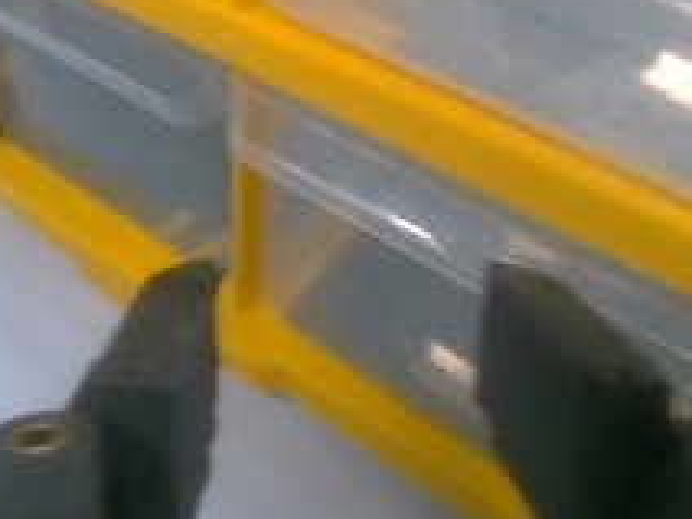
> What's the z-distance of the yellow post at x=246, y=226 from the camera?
Approx. 18.2 cm
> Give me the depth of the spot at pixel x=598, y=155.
Approx. 11.5 cm
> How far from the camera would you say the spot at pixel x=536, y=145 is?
Approx. 11.8 cm
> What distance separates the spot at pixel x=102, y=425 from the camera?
Approx. 6.9 cm
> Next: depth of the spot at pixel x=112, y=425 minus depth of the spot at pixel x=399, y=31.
Approx. -5.6 cm
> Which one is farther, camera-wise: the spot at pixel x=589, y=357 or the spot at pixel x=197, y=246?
The spot at pixel x=197, y=246
